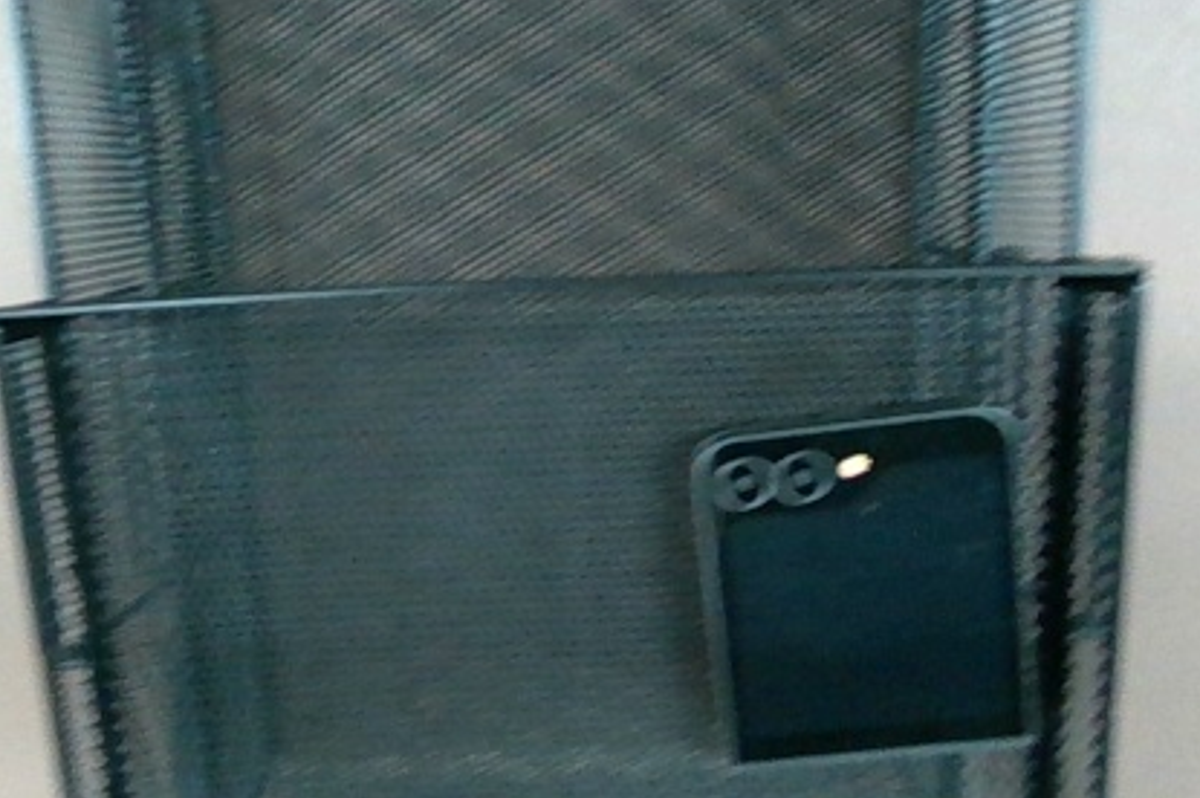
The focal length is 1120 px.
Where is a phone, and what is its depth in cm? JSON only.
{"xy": [857, 539], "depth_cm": 25.5}
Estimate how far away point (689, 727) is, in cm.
41.3
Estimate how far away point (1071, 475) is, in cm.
25.5
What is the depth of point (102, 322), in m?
0.279
